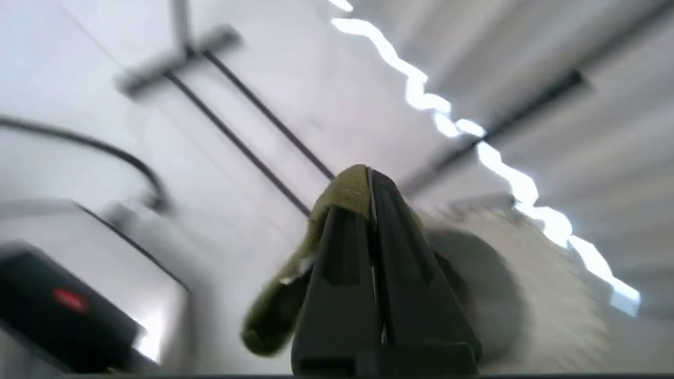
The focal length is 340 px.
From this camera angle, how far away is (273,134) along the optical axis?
1063mm

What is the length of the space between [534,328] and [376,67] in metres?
1.004

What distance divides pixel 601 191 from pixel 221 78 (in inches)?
51.34

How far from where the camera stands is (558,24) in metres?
0.913

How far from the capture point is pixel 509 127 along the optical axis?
498 millimetres

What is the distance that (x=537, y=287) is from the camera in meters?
0.758

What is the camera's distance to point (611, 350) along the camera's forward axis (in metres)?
1.079

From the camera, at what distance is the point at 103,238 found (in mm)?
614

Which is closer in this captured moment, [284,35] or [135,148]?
[135,148]

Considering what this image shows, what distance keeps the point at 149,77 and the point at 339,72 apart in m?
0.627

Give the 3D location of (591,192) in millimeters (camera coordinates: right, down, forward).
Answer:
(882, 9, 1144)

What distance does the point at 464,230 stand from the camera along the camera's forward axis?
773mm

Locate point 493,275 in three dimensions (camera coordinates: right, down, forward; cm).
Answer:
(39.7, 21.3, 83.7)

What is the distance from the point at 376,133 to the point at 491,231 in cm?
57.6

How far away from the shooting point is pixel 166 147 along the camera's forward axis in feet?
3.100

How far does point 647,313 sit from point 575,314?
2.175 feet

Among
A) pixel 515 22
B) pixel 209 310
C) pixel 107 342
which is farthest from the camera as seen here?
pixel 515 22

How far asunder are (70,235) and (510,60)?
4.003 ft

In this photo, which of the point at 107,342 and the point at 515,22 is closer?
the point at 107,342

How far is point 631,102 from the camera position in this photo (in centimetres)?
93.7

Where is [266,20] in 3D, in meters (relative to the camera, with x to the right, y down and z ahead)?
(-0.238, -0.609, 1.216)

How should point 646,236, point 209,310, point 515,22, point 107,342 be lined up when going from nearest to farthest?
point 107,342, point 209,310, point 515,22, point 646,236

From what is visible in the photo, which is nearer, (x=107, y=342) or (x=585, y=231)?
(x=107, y=342)
